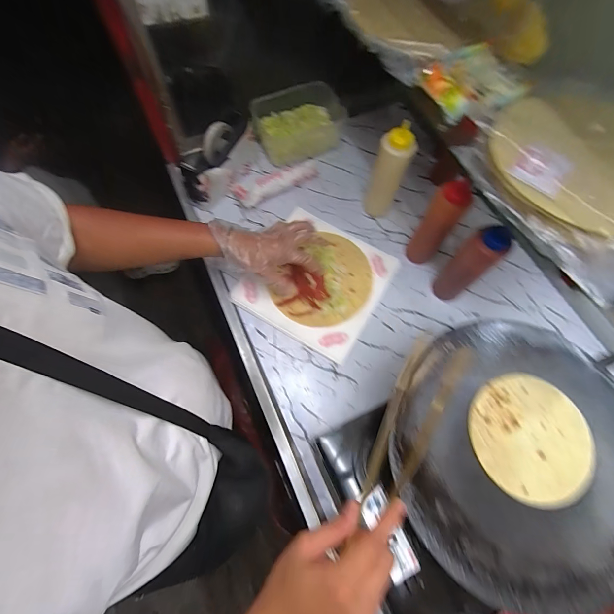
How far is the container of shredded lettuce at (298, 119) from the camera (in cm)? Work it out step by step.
Endpoints: (255, 137), (344, 108)
Real size ≈ 22.1 cm
Size in the image = √((344 − 255)² + (137 − 108)²) = 94 px
Focal length ≈ 310 px
Depth = focal length × real size ÷ size in the image = 310 × 22.1 ÷ 94 = 72.9 cm
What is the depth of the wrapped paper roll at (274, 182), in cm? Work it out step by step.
Endpoints: (237, 200), (315, 161)
Real size ≈ 19.2 cm
Size in the image = √((315 − 237)² + (200 − 161)²) = 87 px
Depth = focal length × real size ÷ size in the image = 310 × 19.2 ÷ 87 = 68.4 cm
